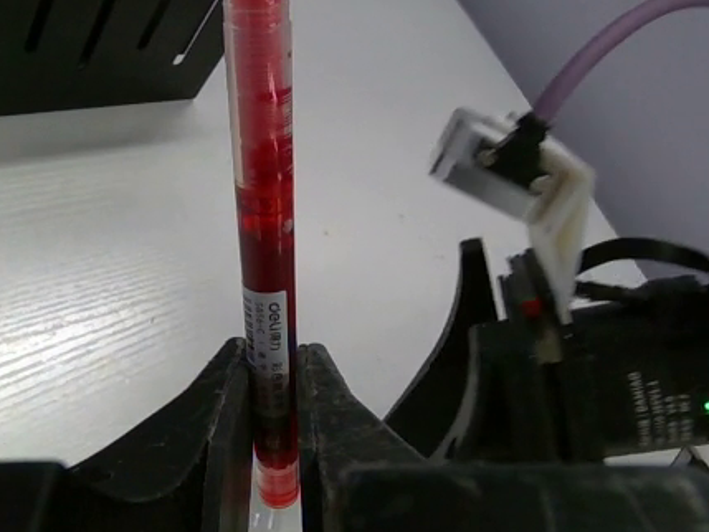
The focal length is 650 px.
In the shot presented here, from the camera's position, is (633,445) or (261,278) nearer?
(261,278)

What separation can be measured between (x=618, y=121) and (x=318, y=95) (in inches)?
15.43

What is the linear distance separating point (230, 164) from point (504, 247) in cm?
25.8

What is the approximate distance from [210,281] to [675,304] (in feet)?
0.75

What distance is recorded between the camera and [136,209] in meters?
0.35

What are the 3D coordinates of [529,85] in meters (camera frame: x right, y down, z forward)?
(0.204, -0.212, 0.783)

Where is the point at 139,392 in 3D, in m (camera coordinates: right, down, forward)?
(-0.103, 0.060, 0.300)

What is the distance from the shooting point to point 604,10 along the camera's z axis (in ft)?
2.35

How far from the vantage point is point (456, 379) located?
0.930ft

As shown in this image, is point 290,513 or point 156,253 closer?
point 290,513

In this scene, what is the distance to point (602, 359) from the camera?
0.22 metres

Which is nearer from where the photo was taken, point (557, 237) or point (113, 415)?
point (557, 237)

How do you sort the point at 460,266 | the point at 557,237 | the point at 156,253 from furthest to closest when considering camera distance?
the point at 156,253 > the point at 460,266 > the point at 557,237

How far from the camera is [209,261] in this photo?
0.36 metres

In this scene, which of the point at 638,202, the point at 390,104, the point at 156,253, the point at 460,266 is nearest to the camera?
the point at 460,266

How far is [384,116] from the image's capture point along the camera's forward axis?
0.54 metres

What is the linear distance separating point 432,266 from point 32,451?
12.05 inches

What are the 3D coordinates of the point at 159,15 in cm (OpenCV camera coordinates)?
(-10.0, -12.8, 32.6)

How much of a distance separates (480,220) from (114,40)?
0.33 m

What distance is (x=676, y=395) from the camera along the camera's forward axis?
21.5 centimetres

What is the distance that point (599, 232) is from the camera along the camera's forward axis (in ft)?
2.24

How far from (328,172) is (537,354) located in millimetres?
288

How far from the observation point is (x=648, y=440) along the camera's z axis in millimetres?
220
